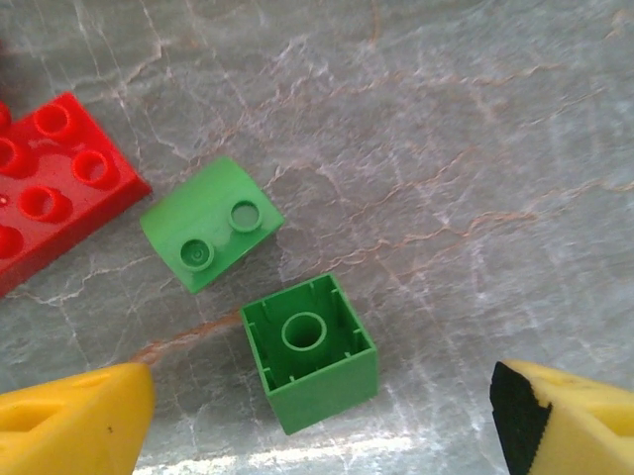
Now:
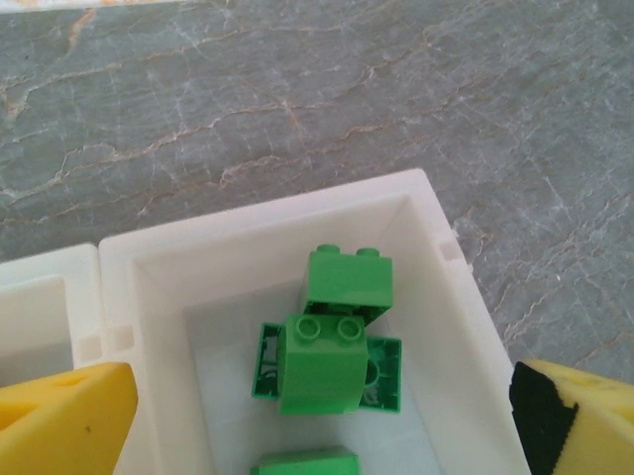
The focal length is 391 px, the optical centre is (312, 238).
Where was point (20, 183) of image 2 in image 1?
out of view
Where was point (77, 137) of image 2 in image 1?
out of view
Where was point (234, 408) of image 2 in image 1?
out of view
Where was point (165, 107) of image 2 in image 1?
out of view
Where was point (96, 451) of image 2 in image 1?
on the gripper
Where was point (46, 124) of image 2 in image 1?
out of view
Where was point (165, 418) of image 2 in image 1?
out of view
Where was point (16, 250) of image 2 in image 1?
out of view
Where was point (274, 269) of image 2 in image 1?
out of view
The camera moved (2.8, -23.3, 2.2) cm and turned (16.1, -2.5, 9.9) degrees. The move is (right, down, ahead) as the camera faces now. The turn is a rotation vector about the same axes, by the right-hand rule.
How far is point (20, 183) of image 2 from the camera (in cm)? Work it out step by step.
In image 1: out of view, so can't triangulate
Estimated depth ~ 21.9 cm
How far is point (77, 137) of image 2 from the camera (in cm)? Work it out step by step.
In image 1: out of view, so can't triangulate
Estimated depth ~ 23.4 cm
